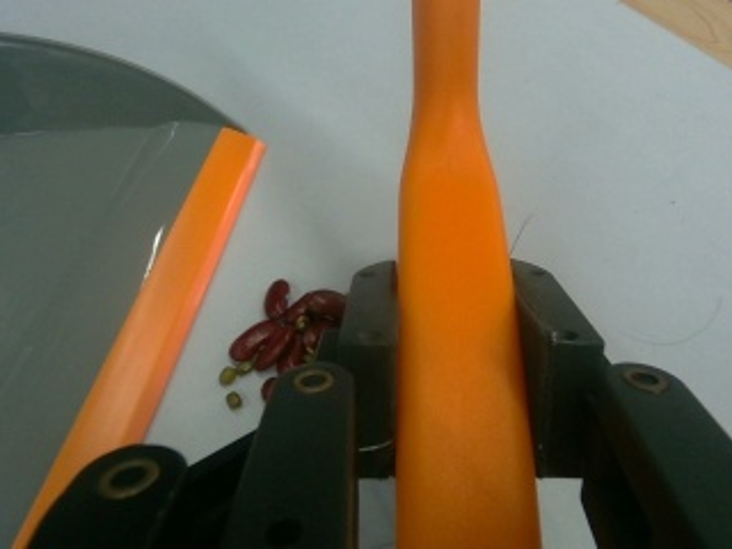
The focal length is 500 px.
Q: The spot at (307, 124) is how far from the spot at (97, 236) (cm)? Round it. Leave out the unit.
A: 9
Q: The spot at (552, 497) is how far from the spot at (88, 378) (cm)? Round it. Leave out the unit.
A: 13
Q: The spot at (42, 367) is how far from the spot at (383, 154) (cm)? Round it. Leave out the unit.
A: 13
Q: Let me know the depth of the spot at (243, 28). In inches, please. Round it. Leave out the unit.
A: 9
